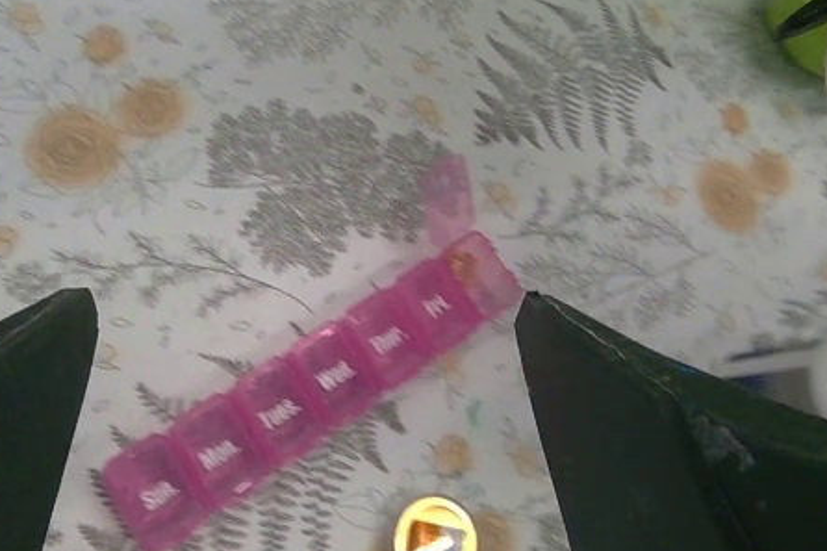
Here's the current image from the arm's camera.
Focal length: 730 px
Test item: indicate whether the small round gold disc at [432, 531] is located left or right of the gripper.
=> Easy: right.
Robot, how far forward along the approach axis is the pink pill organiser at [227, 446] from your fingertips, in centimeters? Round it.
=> Looks like 3 cm.
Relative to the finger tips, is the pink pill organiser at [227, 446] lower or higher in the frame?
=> The pink pill organiser at [227, 446] is lower in the frame.
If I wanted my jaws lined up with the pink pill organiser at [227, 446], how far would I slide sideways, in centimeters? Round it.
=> 3 cm left to line up with the pink pill organiser at [227, 446].
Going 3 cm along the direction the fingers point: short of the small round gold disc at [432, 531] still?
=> nope
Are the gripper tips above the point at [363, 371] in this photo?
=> Yep.
